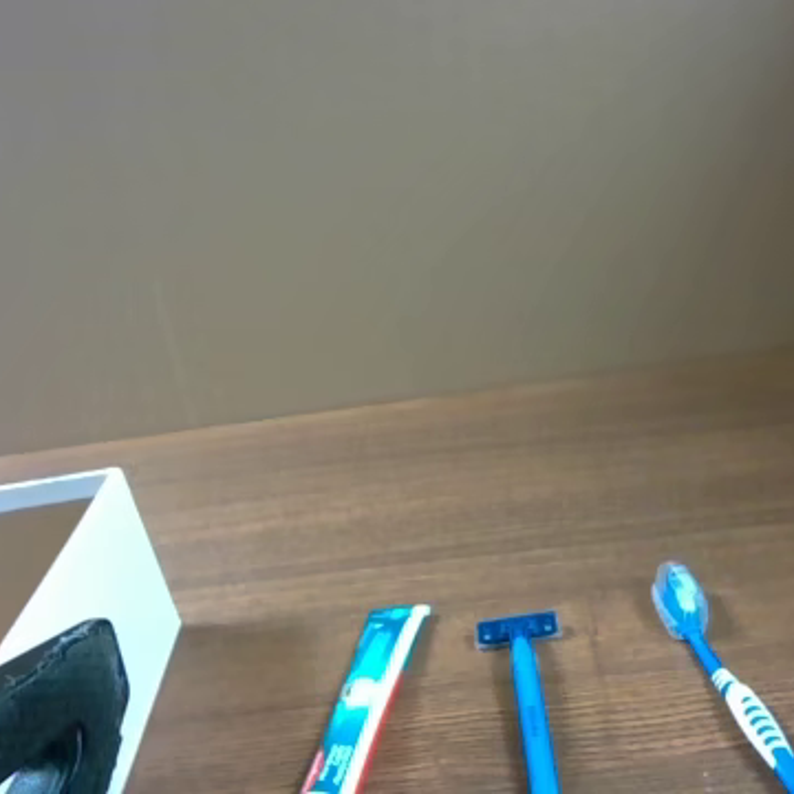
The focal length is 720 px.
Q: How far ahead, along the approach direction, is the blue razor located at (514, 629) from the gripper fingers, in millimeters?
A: 200 millimeters
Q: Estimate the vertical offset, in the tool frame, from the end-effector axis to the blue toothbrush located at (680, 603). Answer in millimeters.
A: down by 161 millimeters
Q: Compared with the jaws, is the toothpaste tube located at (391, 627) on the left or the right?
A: left
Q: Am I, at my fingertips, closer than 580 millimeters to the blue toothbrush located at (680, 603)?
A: yes
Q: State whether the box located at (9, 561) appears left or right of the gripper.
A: left
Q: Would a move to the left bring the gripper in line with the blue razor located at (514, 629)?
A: no
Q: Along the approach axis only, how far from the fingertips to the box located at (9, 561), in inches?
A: 8.7 inches
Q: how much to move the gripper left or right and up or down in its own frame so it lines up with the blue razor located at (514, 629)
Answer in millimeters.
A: right by 13 millimeters, then down by 180 millimeters
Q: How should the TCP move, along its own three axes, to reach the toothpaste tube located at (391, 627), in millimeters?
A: left by 48 millimeters, then down by 182 millimeters, then forward by 204 millimeters
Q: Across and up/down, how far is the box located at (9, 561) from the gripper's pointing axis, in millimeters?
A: left by 243 millimeters, then down by 156 millimeters
